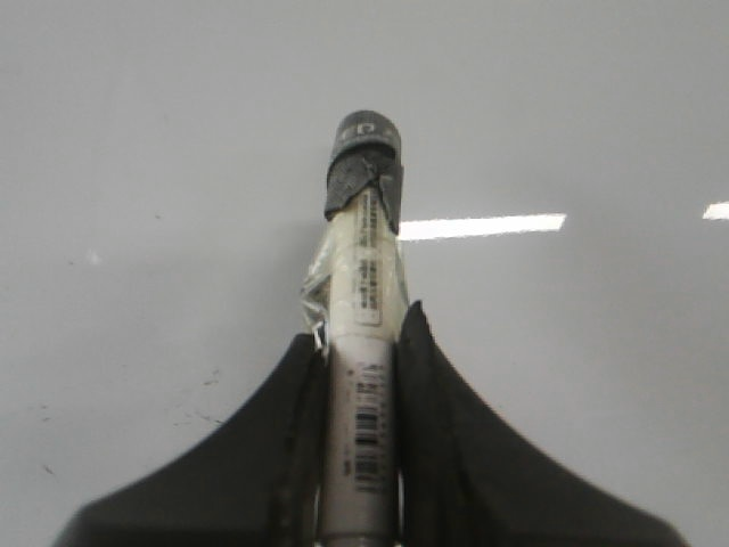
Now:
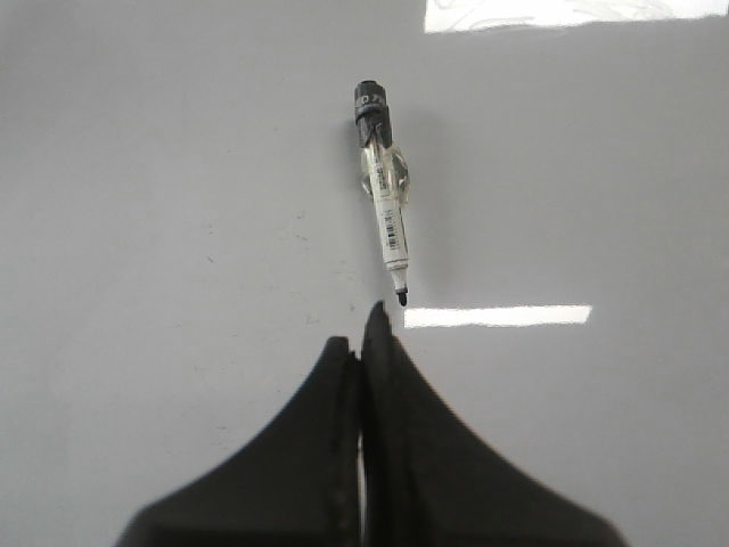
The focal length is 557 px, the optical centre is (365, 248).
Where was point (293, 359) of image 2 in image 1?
out of view
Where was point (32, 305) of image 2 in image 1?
out of view
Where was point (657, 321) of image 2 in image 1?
out of view
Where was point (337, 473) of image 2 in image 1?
on the gripper
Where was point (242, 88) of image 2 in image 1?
[124, 159]
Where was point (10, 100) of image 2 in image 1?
out of view
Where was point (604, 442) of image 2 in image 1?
out of view
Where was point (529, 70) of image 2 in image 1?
[644, 120]
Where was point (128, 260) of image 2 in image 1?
out of view
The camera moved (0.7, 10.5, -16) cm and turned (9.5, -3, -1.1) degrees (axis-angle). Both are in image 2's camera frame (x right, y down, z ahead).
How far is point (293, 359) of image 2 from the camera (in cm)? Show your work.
Same point in image 1: out of view, so can't triangulate
Estimated depth ≈ 33.4 cm
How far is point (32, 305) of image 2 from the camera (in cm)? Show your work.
Same point in image 1: out of view, so can't triangulate
Estimated depth ≈ 34.1 cm
